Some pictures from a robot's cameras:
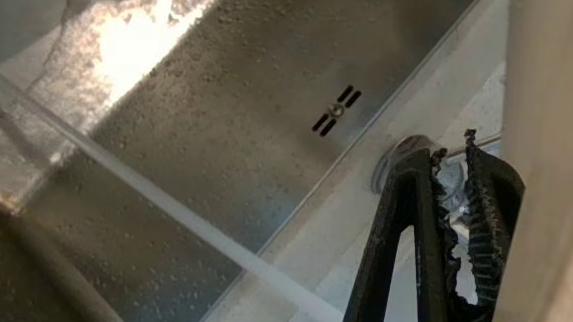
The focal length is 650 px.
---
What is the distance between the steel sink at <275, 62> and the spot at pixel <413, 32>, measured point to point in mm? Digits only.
121

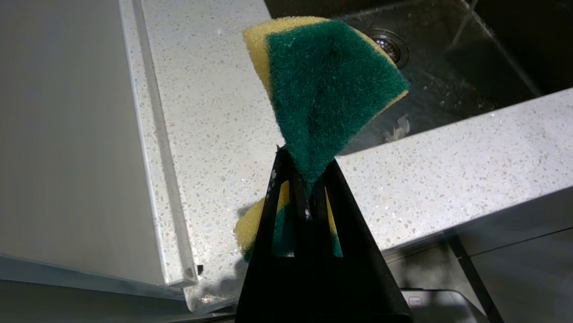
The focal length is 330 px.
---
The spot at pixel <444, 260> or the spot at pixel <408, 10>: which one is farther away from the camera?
spot at pixel <444, 260>

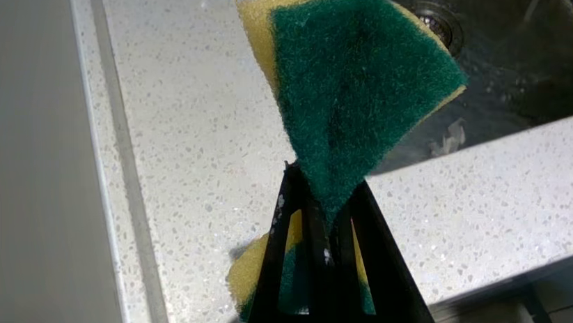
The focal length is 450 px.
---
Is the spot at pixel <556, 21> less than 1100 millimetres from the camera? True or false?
True

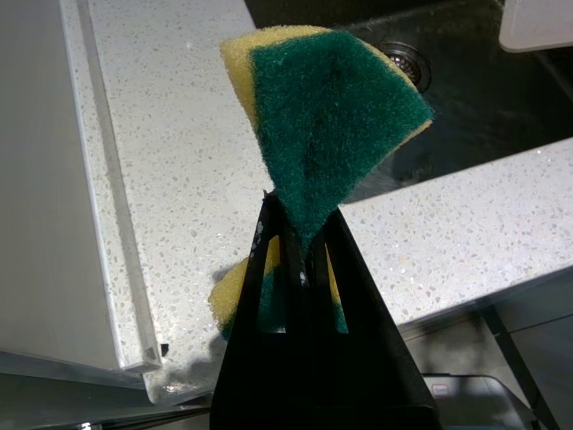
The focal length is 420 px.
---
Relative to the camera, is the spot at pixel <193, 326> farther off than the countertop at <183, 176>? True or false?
False

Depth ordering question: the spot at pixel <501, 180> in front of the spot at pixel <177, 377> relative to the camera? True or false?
False

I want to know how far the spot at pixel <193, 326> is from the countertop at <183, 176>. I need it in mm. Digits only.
124

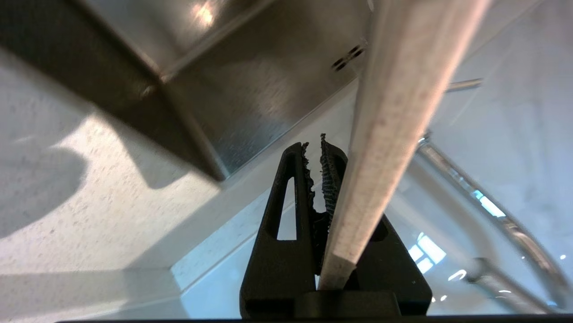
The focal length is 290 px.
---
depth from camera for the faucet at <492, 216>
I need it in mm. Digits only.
354

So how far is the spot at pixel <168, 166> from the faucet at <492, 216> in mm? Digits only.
379

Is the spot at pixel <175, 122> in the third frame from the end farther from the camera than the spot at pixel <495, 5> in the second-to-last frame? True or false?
False

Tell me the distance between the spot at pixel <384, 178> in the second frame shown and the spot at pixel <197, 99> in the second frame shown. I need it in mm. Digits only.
221

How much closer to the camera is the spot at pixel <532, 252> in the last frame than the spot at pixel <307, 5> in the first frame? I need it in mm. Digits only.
263

